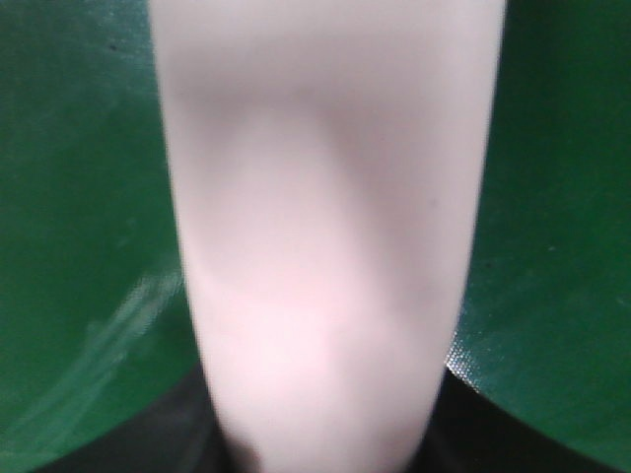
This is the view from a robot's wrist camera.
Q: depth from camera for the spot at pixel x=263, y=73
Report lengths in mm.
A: 60mm
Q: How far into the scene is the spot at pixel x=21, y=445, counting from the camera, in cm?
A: 17.7cm
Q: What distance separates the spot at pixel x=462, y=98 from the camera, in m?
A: 0.069m
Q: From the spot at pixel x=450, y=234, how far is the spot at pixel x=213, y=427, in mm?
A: 44mm
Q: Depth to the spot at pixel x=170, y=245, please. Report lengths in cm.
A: 13.9cm
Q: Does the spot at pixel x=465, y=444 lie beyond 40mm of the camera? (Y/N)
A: Y
